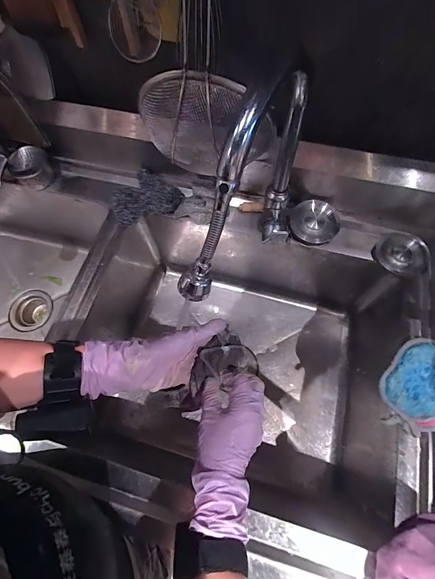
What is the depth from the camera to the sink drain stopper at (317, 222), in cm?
53.2
